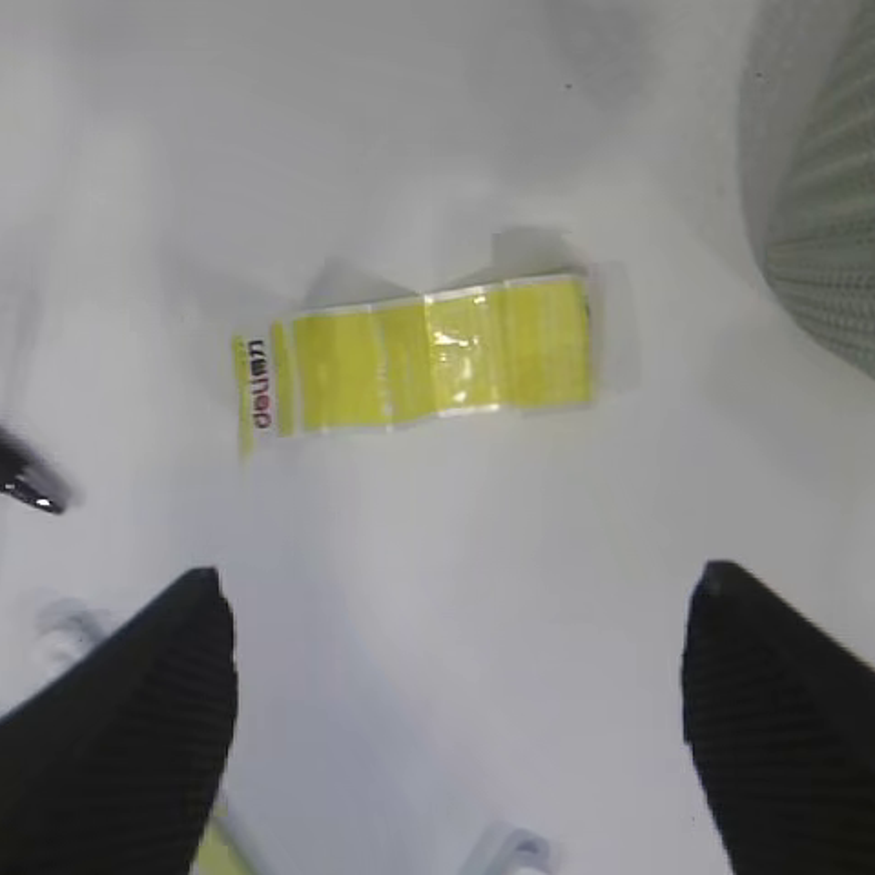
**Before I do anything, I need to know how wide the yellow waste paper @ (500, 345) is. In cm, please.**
4 centimetres

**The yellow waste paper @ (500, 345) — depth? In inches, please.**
10 inches

